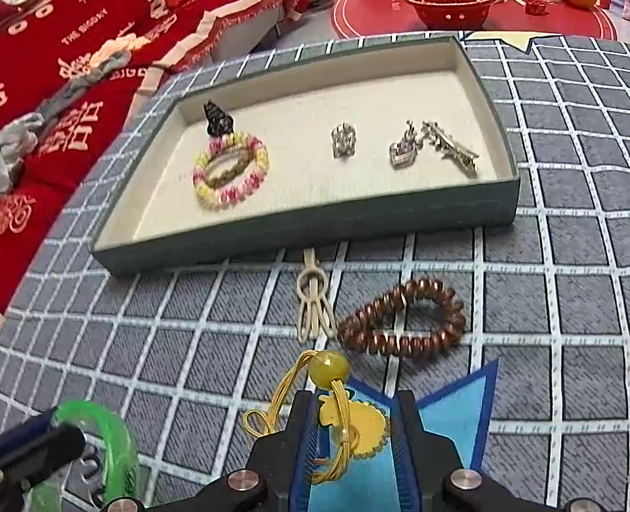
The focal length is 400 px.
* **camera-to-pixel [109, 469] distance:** 120 mm
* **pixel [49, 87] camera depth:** 1228 mm
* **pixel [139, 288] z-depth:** 277 mm
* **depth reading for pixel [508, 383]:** 160 mm
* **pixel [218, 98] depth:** 390 mm
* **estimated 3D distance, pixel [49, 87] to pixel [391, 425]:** 1720 mm
